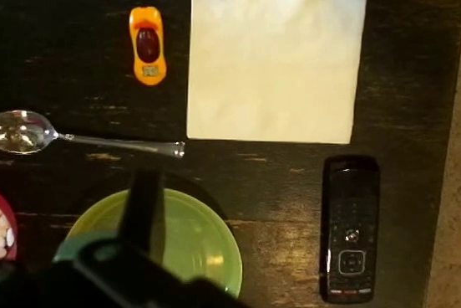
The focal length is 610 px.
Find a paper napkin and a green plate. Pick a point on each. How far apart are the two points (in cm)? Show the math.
Paper napkin: pixel (277, 54), depth: about 59.5 cm
Green plate: pixel (205, 239), depth: about 63.0 cm
Difference in the image plane: about 20.0 cm
Depth difference = 63.0 - 59.5 = 3.5 cm
Distance = sqrt(difference in the image plane^2 + depth difference^2) = sqrt(20.0^2 + 3.5^2) = 20.3 cm
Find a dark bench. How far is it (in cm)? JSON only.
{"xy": [10, 30], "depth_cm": 58.0}
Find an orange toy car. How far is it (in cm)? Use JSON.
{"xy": [148, 46], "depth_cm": 58.3}
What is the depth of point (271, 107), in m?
0.607
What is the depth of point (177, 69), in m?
0.594
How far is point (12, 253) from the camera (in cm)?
62.6
